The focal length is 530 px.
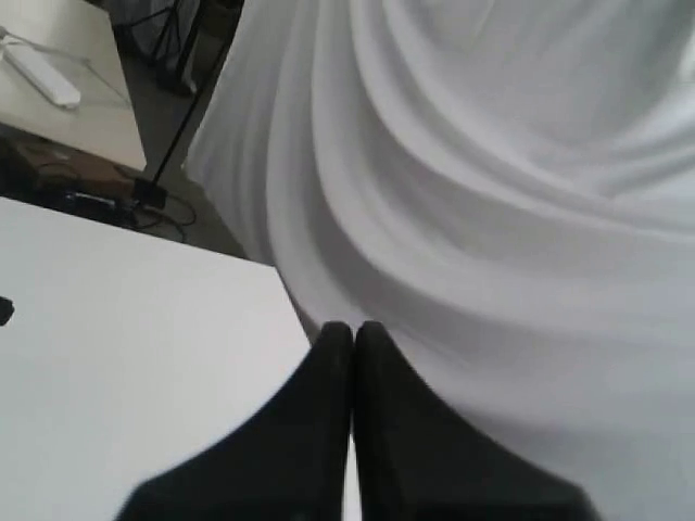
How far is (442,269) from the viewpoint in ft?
4.484

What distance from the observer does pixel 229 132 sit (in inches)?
82.14

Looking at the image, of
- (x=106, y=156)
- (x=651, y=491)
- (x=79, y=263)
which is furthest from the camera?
(x=106, y=156)

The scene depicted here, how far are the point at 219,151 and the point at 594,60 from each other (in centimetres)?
141.8

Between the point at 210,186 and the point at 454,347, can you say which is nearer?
the point at 454,347

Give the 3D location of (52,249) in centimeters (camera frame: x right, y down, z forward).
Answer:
(-47.3, 1.7, 86.8)

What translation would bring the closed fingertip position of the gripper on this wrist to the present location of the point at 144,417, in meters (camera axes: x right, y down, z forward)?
(-0.263, 0.198, 0.579)

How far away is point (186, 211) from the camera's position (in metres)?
3.035

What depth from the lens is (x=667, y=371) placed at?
0.995 metres

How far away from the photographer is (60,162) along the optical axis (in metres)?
2.204

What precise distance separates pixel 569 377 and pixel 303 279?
819 millimetres

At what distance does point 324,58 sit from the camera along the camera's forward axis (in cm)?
166.5

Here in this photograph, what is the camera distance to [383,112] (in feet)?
4.816

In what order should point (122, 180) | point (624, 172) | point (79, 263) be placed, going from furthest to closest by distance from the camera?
1. point (122, 180)
2. point (624, 172)
3. point (79, 263)

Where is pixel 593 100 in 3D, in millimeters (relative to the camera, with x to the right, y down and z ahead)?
(550, -308, 1204)

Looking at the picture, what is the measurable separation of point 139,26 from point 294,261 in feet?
11.997

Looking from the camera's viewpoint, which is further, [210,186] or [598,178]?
[210,186]

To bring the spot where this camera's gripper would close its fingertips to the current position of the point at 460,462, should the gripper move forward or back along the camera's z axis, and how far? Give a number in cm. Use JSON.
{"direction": "back", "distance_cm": 5.8}

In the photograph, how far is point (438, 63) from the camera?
1416mm

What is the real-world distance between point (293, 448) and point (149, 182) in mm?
2980

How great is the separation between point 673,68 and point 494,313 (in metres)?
0.627

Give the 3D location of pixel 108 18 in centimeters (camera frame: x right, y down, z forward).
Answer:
(-98.9, -91.0, 223.9)

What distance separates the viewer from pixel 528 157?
4.191 ft

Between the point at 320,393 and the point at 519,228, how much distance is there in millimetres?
1243

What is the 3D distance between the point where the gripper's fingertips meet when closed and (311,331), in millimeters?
1515

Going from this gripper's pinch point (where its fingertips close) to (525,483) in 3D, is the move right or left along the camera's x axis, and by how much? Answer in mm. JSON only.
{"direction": "right", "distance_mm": 17}

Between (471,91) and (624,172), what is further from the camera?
(471,91)
